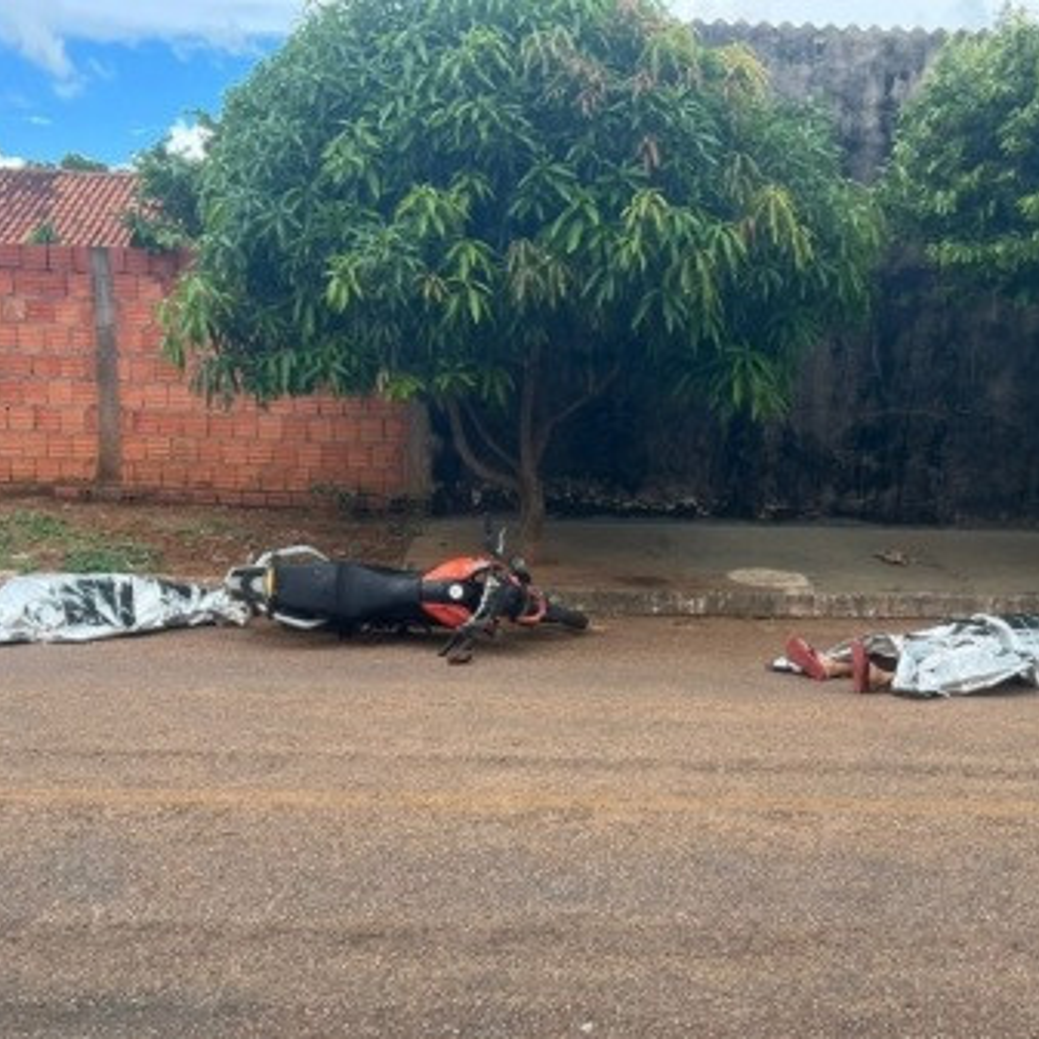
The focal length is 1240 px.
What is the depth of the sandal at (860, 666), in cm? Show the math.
Edges: (860, 640), (861, 693)
Real size ≈ 25.8 cm
Size in the image = √((861 - 860)² + (693 - 640)²) = 53 px
Distance = focal length × real size / size in the image = 1240 × 25.8 / 53 = 603.6 cm
